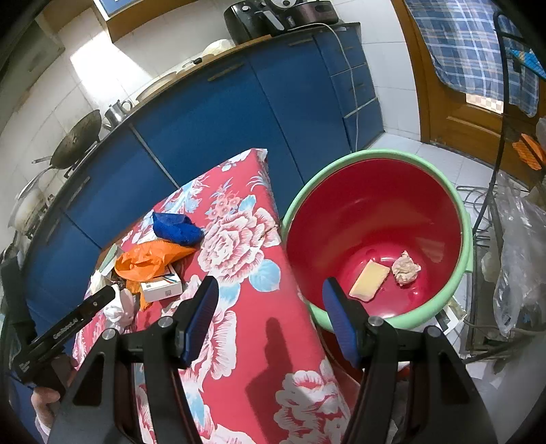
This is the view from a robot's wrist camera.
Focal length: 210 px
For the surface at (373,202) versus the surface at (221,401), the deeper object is the surface at (373,202).
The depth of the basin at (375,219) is 14.2 inches.
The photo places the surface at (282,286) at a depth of 7.3 inches.
